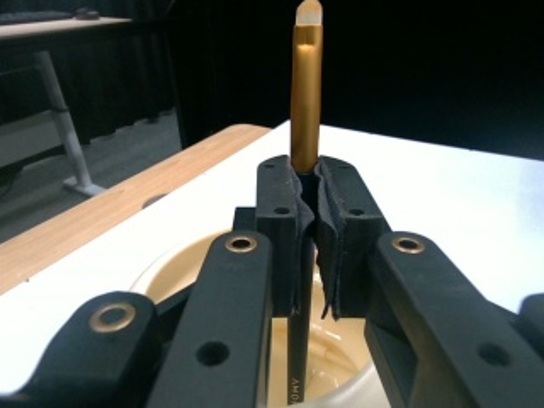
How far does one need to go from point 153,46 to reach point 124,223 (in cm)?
243.3

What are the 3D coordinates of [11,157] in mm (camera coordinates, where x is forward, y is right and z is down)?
(1483, -1043, -187)

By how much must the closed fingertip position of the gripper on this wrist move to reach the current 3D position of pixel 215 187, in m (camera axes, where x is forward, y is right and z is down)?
(0.278, -0.072, -0.019)

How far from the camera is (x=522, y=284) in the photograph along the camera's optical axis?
25.7cm

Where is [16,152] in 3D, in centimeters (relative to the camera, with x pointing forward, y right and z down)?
(148.9, -102.7, -20.8)

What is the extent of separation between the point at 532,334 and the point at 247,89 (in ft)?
3.892

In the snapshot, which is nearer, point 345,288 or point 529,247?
point 345,288

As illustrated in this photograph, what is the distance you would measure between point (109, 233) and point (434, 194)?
0.310 metres

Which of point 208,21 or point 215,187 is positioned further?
point 208,21

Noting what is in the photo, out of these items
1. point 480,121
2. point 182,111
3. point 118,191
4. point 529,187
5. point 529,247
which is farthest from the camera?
point 182,111

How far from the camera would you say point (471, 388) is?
45mm

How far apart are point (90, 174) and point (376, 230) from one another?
2.063 metres

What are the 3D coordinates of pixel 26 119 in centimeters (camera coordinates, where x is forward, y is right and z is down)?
(148.9, -98.6, -33.8)

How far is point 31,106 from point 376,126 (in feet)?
4.805

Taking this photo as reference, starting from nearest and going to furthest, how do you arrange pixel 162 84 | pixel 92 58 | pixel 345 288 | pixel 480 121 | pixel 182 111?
pixel 345 288
pixel 480 121
pixel 182 111
pixel 92 58
pixel 162 84

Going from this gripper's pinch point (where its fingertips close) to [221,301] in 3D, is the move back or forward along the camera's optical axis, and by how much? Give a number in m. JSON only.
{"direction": "back", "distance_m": 0.051}

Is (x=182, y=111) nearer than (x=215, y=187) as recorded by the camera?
No

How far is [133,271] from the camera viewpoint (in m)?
0.281

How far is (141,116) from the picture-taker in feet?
8.172

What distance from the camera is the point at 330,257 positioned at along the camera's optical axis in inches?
3.40

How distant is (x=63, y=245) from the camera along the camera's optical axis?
13.30 inches

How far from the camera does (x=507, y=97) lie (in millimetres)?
658

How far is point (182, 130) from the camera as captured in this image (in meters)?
1.437

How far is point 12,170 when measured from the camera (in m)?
1.841

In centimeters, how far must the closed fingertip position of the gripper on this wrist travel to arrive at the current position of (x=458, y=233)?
24.9

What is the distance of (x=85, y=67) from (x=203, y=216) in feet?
7.022

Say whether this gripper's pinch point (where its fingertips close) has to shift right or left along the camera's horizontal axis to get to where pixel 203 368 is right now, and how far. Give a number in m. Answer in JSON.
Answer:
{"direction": "left", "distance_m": 0.021}
